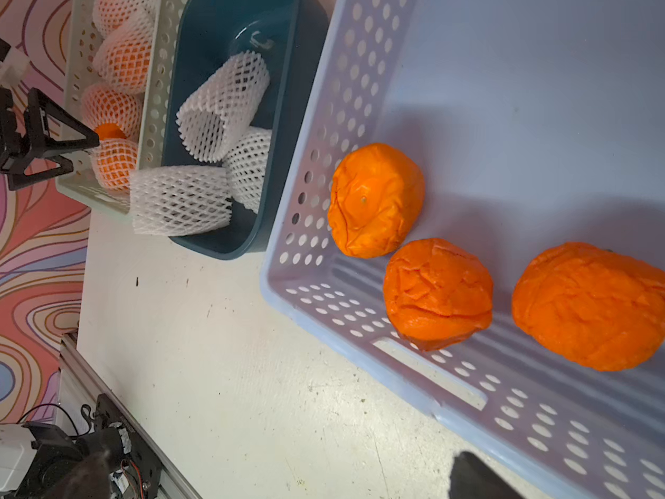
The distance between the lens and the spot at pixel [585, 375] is 232 mm.
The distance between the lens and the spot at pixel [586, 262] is 195 mm.
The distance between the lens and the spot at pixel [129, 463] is 480 mm.
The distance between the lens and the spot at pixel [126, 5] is 460 mm.
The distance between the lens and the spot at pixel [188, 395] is 437 mm.
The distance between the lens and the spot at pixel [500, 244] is 258 mm.
